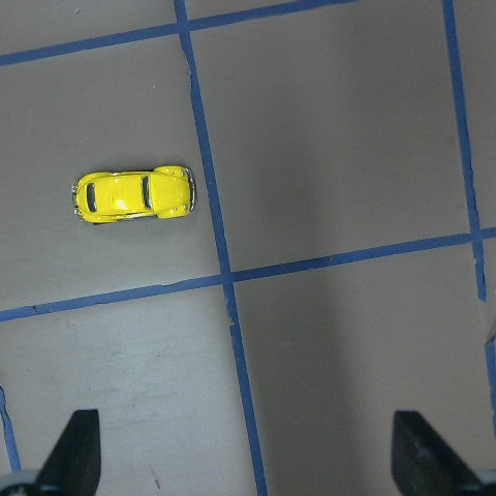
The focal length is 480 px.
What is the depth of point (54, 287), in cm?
46.8
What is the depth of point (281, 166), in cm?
45.3
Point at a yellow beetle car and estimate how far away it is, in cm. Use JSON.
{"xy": [104, 196], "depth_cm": 42.6}
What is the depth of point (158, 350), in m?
0.471
